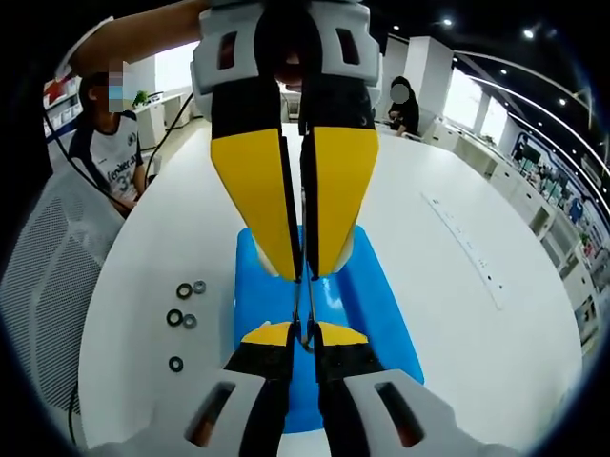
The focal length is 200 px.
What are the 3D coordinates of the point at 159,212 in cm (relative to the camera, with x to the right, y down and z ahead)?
(-23.5, -3.0, 25.6)

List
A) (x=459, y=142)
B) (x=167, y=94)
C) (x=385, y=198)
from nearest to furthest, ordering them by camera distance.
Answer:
1. (x=385, y=198)
2. (x=459, y=142)
3. (x=167, y=94)

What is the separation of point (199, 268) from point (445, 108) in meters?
5.067

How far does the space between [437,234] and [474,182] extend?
19.99 inches

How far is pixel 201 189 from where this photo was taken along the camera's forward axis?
1.006ft

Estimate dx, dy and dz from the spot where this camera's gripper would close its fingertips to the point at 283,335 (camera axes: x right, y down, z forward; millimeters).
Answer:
(-15, -12, -38)

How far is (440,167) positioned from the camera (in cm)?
55.2

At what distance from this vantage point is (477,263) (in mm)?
248

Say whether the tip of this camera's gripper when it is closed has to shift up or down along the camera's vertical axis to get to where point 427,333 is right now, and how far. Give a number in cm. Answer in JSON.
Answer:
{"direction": "down", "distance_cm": 4.9}

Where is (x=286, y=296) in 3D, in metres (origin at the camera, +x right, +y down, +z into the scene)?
(-0.020, 0.063, 0.188)

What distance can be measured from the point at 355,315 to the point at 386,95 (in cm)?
295.6

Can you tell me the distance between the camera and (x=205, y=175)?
1.126 ft

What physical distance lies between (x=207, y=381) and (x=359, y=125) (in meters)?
0.093

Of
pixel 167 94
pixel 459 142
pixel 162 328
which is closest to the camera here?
pixel 162 328

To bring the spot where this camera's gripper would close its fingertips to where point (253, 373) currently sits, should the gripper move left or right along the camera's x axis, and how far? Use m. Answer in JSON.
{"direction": "left", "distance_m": 0.023}

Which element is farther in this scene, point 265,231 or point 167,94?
point 167,94

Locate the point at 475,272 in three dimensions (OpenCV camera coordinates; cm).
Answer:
(26.9, 6.6, 23.4)

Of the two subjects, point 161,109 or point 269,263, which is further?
point 161,109

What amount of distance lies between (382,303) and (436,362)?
106mm

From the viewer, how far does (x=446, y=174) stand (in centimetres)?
51.1

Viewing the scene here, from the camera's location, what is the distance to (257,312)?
17.1 cm

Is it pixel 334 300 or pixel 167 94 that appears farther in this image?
pixel 167 94

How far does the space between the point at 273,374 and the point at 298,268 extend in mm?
40

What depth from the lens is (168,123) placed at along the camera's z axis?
2.818 meters

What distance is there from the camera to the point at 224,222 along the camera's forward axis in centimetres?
25.7

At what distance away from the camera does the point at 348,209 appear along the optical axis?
57 millimetres

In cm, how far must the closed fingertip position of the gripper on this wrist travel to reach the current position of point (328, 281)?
8.3
